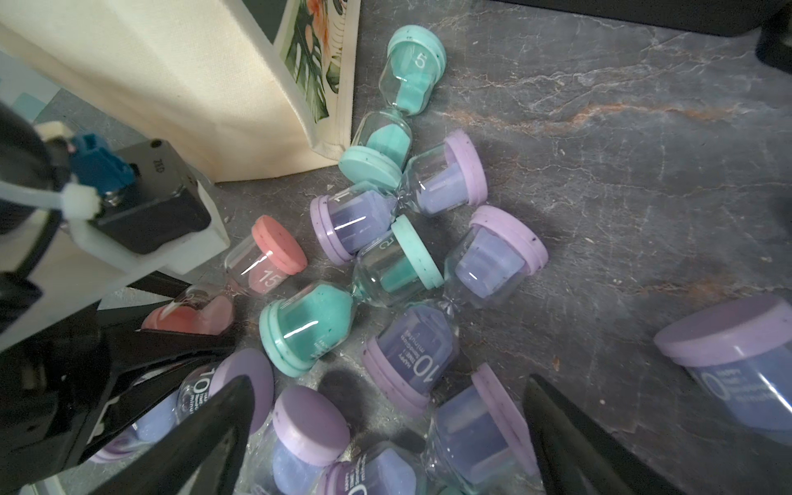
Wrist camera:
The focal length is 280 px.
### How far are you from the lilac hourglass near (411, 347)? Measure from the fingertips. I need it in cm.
around 3.8 centimetres

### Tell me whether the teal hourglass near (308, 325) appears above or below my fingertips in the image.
above

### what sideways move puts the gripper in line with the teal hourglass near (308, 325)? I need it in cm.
left 4.5 centimetres

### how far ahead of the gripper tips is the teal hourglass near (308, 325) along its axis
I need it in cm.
around 5.2 centimetres

